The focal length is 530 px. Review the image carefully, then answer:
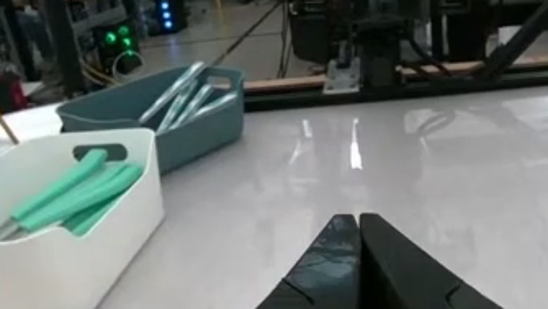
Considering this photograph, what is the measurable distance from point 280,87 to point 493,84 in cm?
29.7

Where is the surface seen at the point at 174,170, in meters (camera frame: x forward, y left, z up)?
(0.603, 0.111, -0.018)

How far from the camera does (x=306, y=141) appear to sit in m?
0.63

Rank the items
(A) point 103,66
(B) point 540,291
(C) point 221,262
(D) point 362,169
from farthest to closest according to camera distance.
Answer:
(A) point 103,66 → (D) point 362,169 → (C) point 221,262 → (B) point 540,291

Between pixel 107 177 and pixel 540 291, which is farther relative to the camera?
pixel 107 177

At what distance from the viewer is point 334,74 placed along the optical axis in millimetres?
781

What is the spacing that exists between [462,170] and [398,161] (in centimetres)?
6.7

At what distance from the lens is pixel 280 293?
0.07 metres

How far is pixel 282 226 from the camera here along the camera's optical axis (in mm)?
460

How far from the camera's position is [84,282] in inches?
14.97

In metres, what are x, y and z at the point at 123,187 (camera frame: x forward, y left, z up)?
(0.477, 0.133, -0.029)

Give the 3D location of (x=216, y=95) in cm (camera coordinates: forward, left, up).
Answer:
(69.7, 7.4, 7.7)

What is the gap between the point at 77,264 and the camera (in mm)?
371

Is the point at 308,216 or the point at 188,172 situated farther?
the point at 188,172

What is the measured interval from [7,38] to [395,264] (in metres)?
3.93

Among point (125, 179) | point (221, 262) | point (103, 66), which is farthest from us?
point (103, 66)

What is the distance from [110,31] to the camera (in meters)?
3.57

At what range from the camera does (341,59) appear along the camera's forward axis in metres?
0.81

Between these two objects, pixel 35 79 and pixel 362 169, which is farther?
pixel 35 79

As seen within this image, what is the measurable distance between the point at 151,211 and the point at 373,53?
0.40 m

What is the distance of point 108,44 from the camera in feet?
11.68

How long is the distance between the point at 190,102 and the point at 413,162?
0.29 meters

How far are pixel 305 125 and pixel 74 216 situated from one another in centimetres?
31.4
